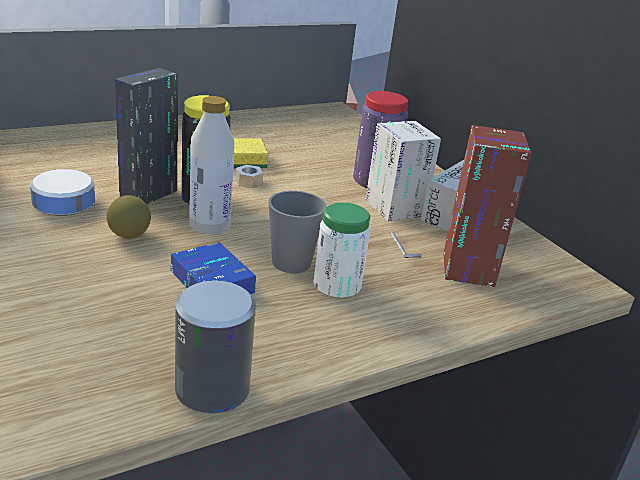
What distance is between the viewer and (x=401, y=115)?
1.11 metres

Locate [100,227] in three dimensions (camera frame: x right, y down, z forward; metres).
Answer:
(-0.298, -0.017, 0.969)

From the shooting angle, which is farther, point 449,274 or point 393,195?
point 393,195

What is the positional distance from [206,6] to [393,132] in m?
1.28

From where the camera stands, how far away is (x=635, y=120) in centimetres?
105.1

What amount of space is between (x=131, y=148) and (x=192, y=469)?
100.1 centimetres

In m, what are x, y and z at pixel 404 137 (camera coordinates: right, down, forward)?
(0.121, -0.147, 1.024)

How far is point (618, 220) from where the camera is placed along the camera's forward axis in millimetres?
1105

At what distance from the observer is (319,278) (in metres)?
0.88

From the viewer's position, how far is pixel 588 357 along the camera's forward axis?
1203 mm

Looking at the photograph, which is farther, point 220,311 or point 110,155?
point 110,155

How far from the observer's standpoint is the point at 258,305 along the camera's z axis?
0.85 metres

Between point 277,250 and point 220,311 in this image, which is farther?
point 277,250

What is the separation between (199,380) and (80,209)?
0.43 meters

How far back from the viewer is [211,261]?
875 mm

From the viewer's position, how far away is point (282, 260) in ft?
2.99

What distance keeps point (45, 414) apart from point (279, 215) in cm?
35.1
